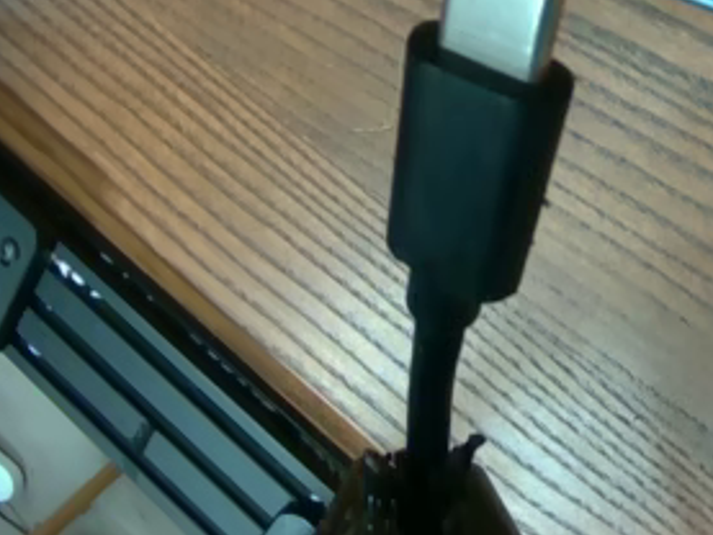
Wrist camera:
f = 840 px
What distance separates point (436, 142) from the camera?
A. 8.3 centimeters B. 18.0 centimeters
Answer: A.
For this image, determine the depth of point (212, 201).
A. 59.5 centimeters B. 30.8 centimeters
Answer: B.
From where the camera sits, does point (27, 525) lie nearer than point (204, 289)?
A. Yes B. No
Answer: B.
